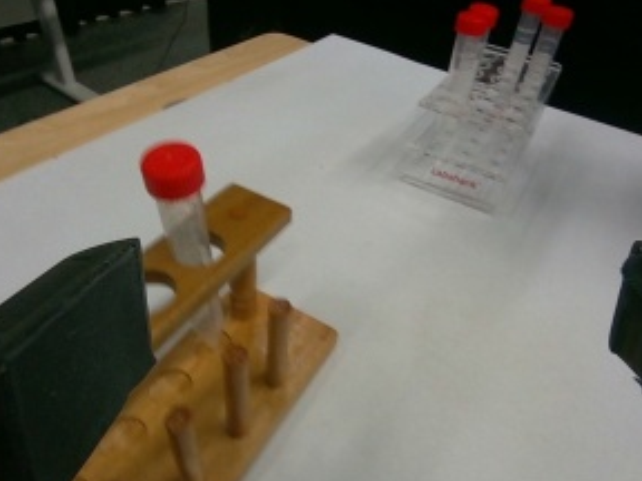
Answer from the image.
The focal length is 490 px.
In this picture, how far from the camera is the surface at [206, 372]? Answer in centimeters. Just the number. 23.8
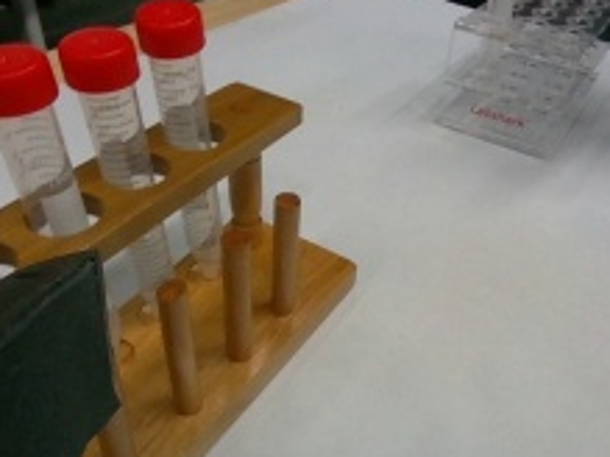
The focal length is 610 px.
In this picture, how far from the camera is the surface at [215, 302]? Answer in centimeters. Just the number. 25.8
